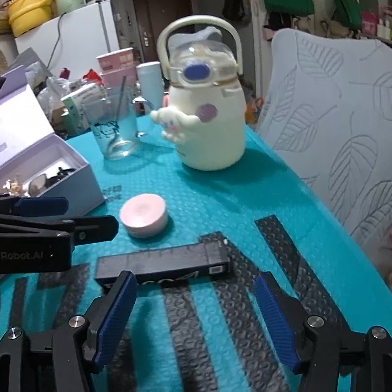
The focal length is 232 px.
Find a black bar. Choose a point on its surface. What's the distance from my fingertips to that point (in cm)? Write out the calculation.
Where the fingertips would meet: pixel (198, 276), depth ≈ 12.9 cm
Black bar: pixel (163, 263), depth ≈ 18.9 cm
Ahead = object depth - fingertip depth = 18.9 - 12.9 = 6.0 cm
Right of the fingertips ≈ -2.8 cm
Down from the fingertips ≈ 0.5 cm
Straight-line distance = sqrt(ahead^2 + right^2 + down^2) = sqrt(6.0^2 + (-2.8)^2 + 0.5^2) = 6.6 cm
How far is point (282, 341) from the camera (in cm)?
7.5
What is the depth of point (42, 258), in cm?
9.5
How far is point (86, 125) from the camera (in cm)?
49.3
